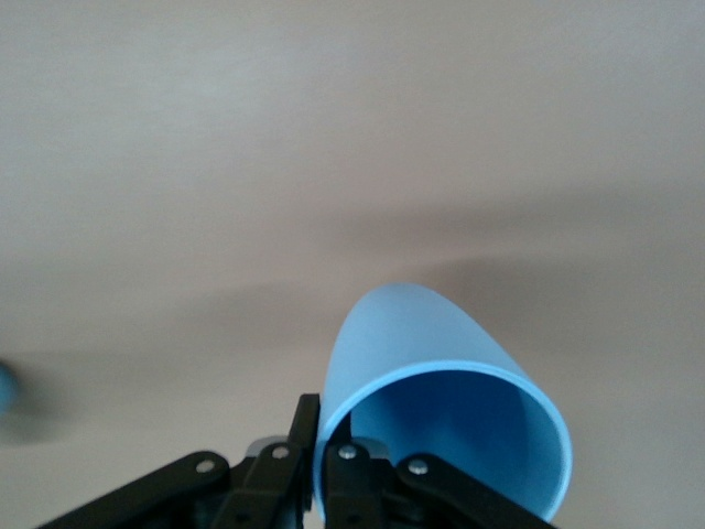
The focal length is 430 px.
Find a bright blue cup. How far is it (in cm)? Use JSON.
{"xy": [424, 382], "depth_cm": 21.7}
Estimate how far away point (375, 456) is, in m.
0.127
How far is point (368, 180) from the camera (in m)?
0.333
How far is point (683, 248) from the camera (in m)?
0.349
